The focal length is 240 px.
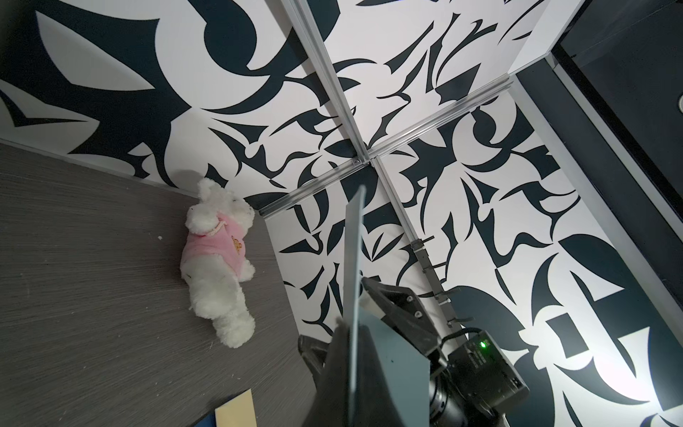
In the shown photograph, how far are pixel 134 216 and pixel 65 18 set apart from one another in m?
0.273

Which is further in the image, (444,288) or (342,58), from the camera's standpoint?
(444,288)

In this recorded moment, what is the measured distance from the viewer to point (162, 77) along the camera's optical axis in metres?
0.341

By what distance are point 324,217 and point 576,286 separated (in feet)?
2.507

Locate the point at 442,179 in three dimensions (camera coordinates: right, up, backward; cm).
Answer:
(31.6, 7.9, -79.5)

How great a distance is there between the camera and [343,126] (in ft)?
2.146

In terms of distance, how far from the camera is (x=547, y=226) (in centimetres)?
70.1

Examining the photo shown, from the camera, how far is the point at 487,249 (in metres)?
0.727

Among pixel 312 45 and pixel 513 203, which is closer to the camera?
pixel 312 45

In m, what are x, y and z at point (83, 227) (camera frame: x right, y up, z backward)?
(-0.378, -0.030, -0.340)

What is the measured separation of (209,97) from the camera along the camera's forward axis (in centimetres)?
40.1

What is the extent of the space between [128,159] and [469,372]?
607 millimetres

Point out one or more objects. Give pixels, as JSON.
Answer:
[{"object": "envelope", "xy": [354, 258]}]

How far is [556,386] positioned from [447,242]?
43.2 cm

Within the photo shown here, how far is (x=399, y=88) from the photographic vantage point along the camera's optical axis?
0.608 metres

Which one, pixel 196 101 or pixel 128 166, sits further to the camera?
pixel 128 166

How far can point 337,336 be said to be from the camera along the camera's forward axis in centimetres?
8.5

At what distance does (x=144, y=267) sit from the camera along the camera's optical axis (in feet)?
1.290
